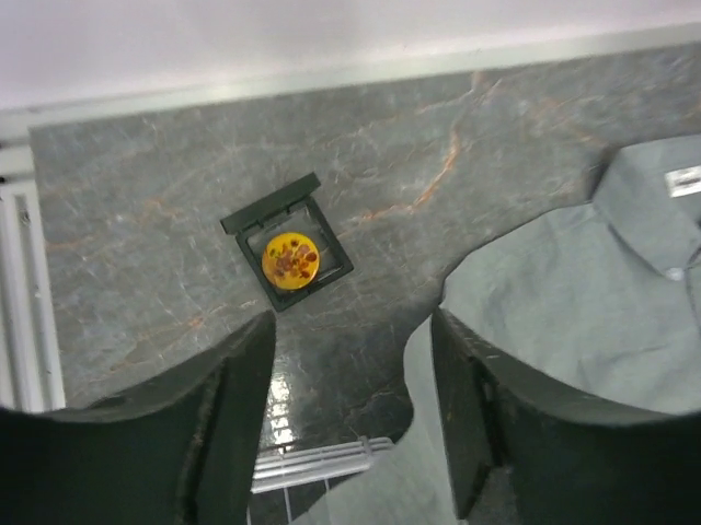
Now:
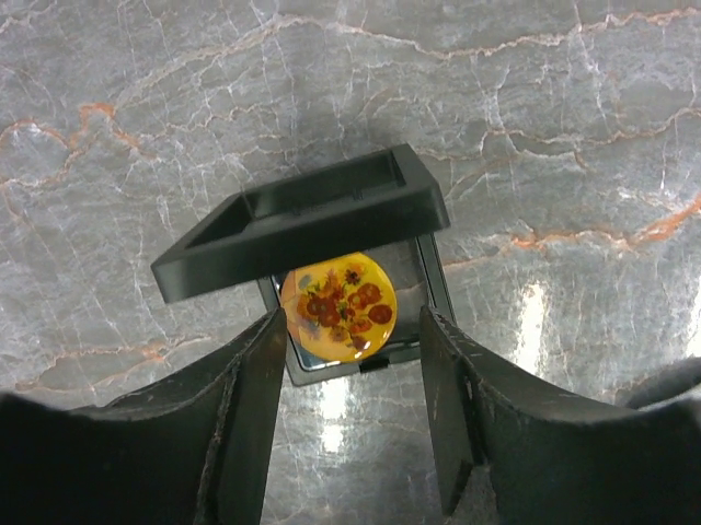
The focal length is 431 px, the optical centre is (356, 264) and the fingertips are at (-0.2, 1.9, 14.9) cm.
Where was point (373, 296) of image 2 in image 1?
[306, 249]
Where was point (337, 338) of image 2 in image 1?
[294, 275]
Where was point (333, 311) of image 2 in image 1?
[289, 262]
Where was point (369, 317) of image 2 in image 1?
[306, 260]
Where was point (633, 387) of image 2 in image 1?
[441, 272]
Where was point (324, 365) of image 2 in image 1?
[290, 296]
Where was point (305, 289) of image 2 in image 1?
[273, 256]
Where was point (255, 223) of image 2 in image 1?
[243, 231]
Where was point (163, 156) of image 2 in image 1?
[189, 216]
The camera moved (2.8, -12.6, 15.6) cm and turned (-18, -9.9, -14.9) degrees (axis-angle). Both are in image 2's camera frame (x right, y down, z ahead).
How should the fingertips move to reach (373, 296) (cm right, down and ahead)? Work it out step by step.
Match in image 1: (306, 249)
Lens distortion: small
Corrected for the turn = (306, 249) rotated by (18, 9.9, 14.9) degrees = (404, 105)
Parallax in y = 105 - 296 = -191 px
Pixels from centre = 105 - 264 = -159 px
Depth = (focal length · move down - pixels from centre · move ahead) / parallax = (431 · (-12.6) - (-159) · 15.6) / (-191) = (-5430.6 - (-2480.4)) / (-191) = -2950.2 / (-191) = 15.4 cm
Right of the camera = (x - centre x) · depth / focal length = (373 - 356) · 15.4 / 431 = 0.6 cm
Down from the camera = (y - centre y) · depth / focal length = (296 - 264) · 15.4 / 431 = 1.1 cm
From the fingertips = (right, down, depth) - fingertips = (0.6, 1.1, 15.4) - (-0.2, 1.9, 14.9) = (0.8, -0.8, 0.5) cm
Is that point where the fingertips would close? maybe
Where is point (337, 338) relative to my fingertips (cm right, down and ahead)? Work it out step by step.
Match in image 1: (294, 275)
Lens distortion: small
Corrected for the turn = (294, 275) rotated by (18, 9.9, 14.9) degrees = (385, 130)
Parallax in y = 130 - 338 = -208 px
Pixels from centre = 130 - 264 = -134 px
Depth = (focal length · move down - pixels from centre · move ahead) / parallax = (431 · (-12.6) - (-134) · 15.6) / (-208) = (-5430.6 - (-2090.4)) / (-208) = -3340.2 / (-208) = 16.1 cm
Right of the camera = (x - centre x) · depth / focal length = (337 - 356) · 16.1 / 431 = -0.7 cm
Down from the camera = (y - centre y) · depth / focal length = (338 - 264) · 16.1 / 431 = 2.8 cm
From the fingertips = (right, down, depth) - fingertips = (-0.7, 2.8, 16.1) - (-0.2, 1.9, 14.9) = (-0.5, 0.9, 1.2) cm
Is that point where the fingertips would close? maybe
